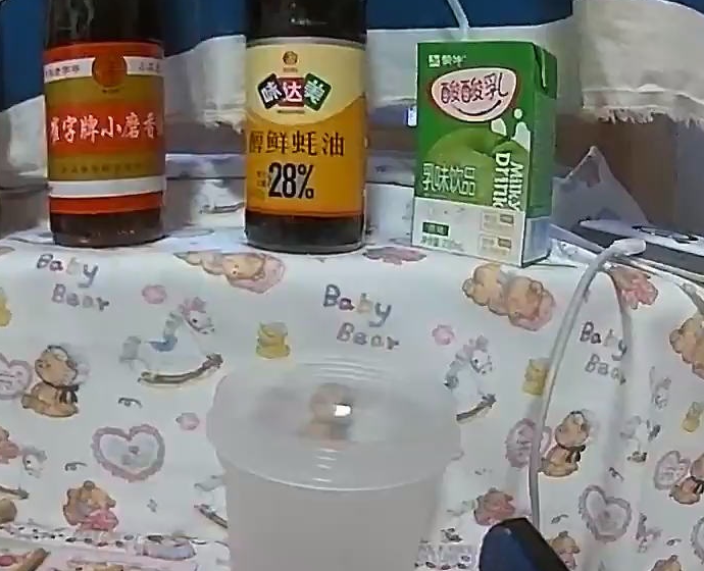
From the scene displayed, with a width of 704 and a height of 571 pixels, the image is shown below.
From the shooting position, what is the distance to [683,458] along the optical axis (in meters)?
0.32

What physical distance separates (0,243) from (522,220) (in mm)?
267

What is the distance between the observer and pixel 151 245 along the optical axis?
0.29 m

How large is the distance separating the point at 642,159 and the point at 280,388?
0.31m

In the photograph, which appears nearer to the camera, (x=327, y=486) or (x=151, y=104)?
(x=327, y=486)

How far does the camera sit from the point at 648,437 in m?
0.30

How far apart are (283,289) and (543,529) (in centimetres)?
19.8

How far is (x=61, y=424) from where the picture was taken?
27.5cm

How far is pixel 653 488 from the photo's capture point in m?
0.33

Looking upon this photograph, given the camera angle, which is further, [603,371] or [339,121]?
[603,371]

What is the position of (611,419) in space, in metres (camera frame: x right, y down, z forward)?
(0.139, 0.066, 0.303)

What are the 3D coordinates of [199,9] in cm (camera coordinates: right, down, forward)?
(-7.4, -14.8, 30.1)

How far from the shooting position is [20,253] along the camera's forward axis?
26.4 centimetres

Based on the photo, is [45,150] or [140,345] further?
[45,150]

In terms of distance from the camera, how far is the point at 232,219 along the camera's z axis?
362 millimetres

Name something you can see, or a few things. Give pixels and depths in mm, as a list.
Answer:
- translucent plastic cup [330,527]: 200 mm

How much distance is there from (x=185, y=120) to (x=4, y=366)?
0.546 feet

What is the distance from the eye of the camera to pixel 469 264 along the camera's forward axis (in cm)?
28.8
